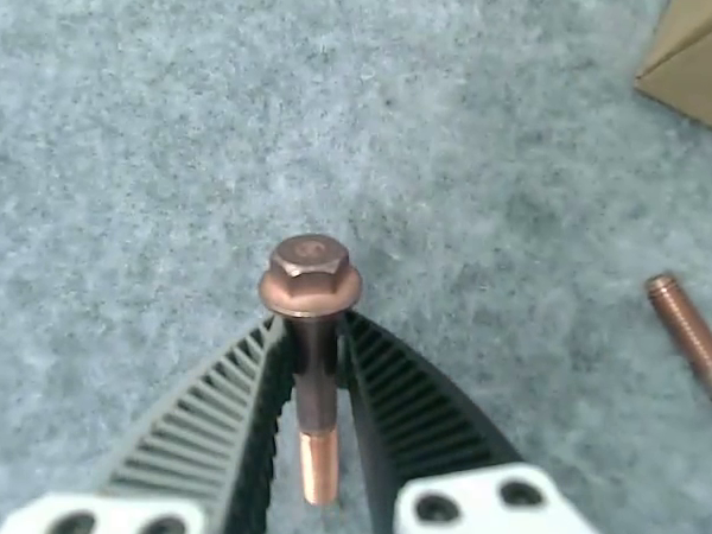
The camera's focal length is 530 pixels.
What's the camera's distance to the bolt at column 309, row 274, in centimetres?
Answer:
11.5 centimetres
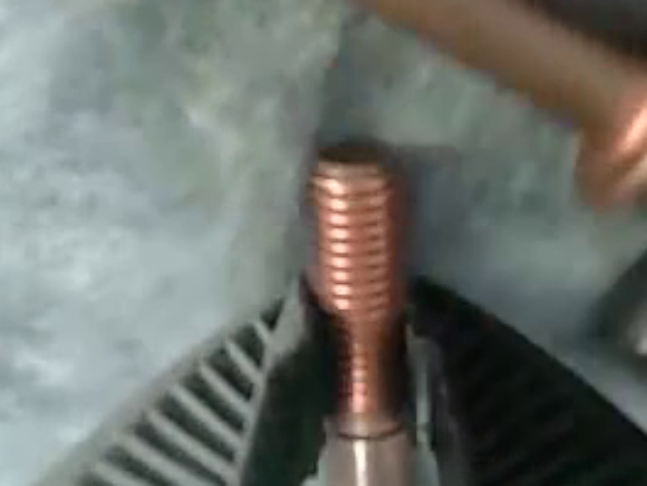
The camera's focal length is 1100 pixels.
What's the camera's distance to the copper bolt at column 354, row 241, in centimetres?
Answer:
11.4 centimetres
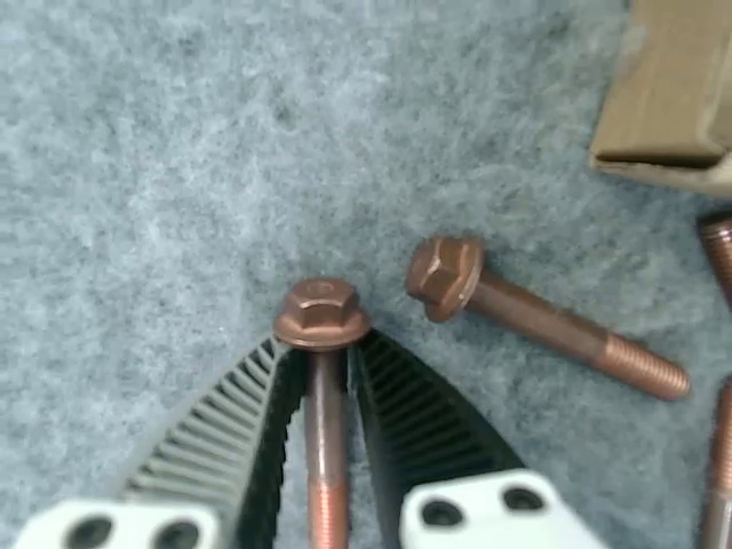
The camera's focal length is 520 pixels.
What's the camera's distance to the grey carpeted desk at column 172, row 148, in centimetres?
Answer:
12.0 centimetres
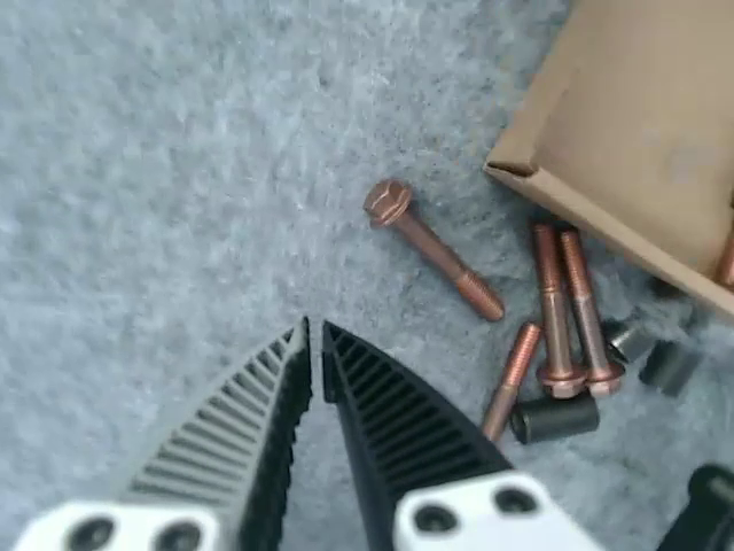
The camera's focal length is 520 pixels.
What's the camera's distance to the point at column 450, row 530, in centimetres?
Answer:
7.3 centimetres
